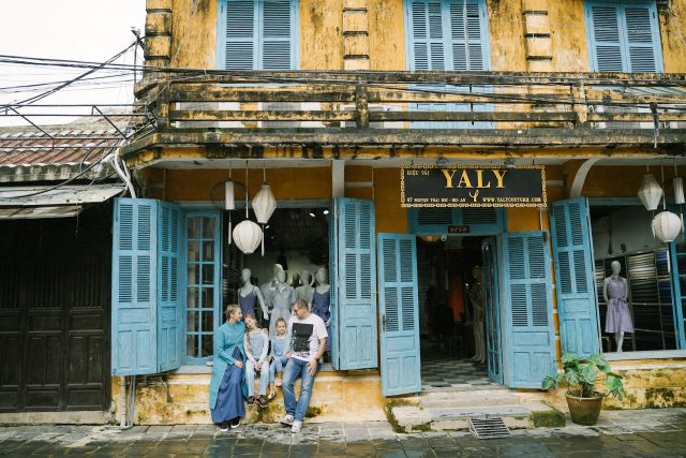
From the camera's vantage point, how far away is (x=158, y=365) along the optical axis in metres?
7.50

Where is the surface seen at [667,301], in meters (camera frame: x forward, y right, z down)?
(10.70, 6.60, 1.48)

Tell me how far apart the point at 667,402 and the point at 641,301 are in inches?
158

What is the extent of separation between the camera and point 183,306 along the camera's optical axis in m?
8.28

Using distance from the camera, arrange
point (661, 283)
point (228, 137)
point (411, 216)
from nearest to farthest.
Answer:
point (228, 137), point (411, 216), point (661, 283)

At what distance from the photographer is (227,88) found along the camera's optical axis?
844cm

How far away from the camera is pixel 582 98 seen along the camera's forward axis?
8.13 meters

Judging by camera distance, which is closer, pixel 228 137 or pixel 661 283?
pixel 228 137

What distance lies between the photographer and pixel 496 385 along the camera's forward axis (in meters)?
8.64

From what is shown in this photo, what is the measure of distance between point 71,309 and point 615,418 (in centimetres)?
842

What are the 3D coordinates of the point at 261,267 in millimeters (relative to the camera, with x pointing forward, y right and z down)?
(15539, -2426, 1142)

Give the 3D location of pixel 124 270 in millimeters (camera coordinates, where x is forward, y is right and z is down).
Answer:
(7500, -3114, 597)

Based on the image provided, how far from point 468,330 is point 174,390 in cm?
739

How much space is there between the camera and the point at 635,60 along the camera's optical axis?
9328 millimetres

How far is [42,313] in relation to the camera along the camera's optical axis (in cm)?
820

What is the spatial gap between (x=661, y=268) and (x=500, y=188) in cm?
532

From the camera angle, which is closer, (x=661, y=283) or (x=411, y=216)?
(x=411, y=216)

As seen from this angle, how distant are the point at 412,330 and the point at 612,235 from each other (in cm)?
686

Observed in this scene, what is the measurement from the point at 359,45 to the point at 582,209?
4.51 metres

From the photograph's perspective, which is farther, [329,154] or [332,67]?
[332,67]

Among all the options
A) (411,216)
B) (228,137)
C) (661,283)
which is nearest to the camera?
(228,137)

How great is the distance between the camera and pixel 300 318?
25.4ft

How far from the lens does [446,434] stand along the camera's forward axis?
716cm
